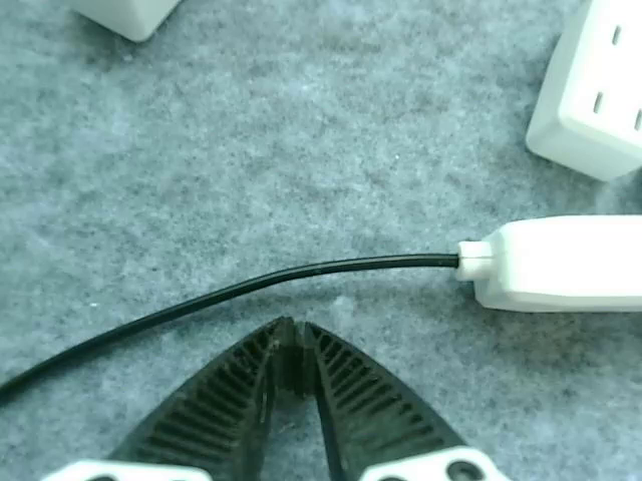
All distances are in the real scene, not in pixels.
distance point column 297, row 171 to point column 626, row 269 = 9 cm.
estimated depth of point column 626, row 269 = 10 cm.
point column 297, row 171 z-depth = 13 cm.
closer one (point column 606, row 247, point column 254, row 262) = Point column 606, row 247.
